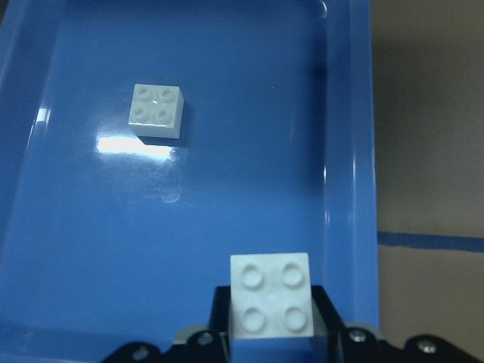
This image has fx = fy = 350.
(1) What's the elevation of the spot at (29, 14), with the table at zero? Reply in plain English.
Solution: It's 0.8 inches up.
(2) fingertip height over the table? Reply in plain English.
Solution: The drop is 2.8 inches.
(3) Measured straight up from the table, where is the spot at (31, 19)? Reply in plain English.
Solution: It's 0.7 inches up.
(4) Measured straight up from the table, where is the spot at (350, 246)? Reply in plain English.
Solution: It's 1.2 inches up.
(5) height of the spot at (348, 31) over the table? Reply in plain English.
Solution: Its height is 1.2 inches.
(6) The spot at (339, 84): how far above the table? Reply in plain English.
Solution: It's 0.7 inches up.
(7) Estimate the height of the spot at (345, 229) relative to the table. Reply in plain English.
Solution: Its height is 1.0 inches.
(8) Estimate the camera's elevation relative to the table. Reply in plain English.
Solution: The camera is at 9.5 inches.
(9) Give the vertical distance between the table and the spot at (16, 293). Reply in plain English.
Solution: It's 0.0 inches up.
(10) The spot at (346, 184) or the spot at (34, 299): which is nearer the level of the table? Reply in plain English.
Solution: The spot at (34, 299) is lower.
